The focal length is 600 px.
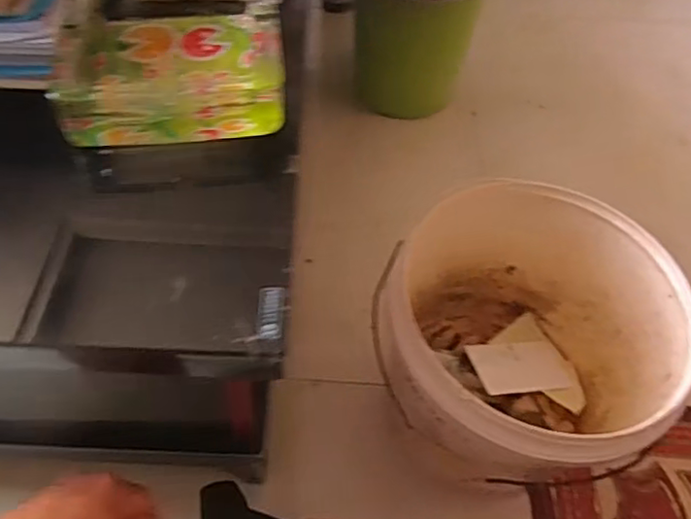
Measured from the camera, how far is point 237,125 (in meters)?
0.375

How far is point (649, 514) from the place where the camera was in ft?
2.326

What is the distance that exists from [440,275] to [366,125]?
381 mm

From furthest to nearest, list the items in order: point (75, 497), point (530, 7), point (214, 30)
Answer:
point (530, 7)
point (214, 30)
point (75, 497)

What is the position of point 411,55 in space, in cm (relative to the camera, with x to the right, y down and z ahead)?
(10.8, -33.5, 97.5)

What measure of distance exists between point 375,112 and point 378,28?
140 millimetres

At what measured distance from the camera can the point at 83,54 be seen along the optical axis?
0.373 metres

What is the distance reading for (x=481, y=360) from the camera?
0.712m

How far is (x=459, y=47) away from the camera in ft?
3.176

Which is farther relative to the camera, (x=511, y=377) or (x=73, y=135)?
(x=511, y=377)

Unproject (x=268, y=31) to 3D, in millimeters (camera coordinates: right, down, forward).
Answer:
(-51, -151, 385)

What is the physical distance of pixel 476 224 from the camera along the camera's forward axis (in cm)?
71.7

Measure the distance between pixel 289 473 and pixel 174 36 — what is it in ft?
2.465

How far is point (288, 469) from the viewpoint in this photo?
0.979 meters

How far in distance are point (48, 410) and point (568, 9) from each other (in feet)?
3.696

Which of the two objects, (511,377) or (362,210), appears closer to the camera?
(511,377)

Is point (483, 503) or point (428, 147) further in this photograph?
point (428, 147)

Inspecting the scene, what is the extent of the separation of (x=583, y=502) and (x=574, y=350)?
166mm

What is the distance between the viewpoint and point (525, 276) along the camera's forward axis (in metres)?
0.735

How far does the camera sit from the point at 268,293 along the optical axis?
1.037 feet

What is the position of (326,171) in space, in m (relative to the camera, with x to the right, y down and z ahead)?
(-0.034, -0.156, 1.048)

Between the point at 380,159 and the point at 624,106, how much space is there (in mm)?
414

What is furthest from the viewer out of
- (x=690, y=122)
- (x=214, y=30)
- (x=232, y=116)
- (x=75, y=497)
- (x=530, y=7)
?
(x=530, y=7)
